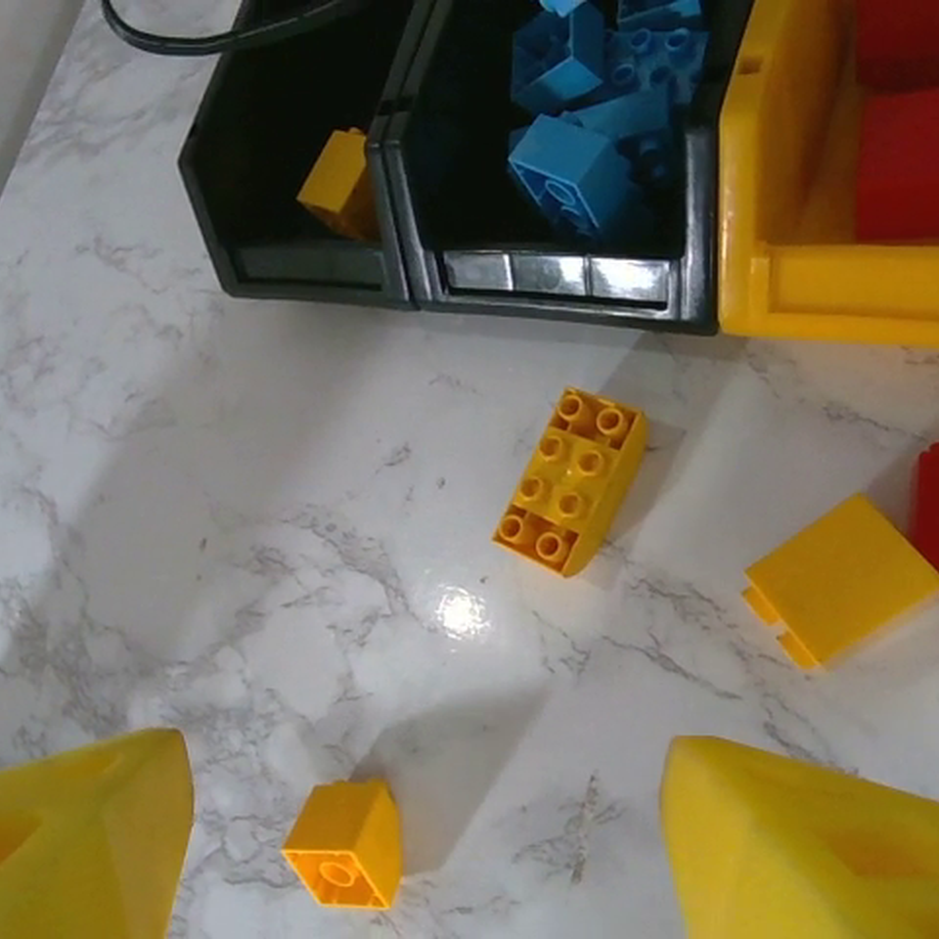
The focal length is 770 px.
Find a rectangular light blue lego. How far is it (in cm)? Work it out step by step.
Pixel: (560, 49)
Edges: (513, 57), (603, 57)
Apparent span = 603 - 513 = 90 px
Actual span: about 3.7 cm
Distance from the camera = focal length * actual span / apparent span = 770 * 3.7 / 90 = 31.7 cm
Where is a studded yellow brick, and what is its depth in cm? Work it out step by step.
Pixel: (846, 578)
Edges: (783, 625), (904, 539)
Apparent span = sqrt((904 - 783)^2 + (625 - 539)^2) = 148 px
Actual span: about 3.8 cm
Distance from the camera = focal length * actual span / apparent span = 770 * 3.8 / 148 = 19.8 cm
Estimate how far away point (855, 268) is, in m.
0.216
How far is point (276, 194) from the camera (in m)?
0.384
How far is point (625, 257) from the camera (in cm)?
25.4
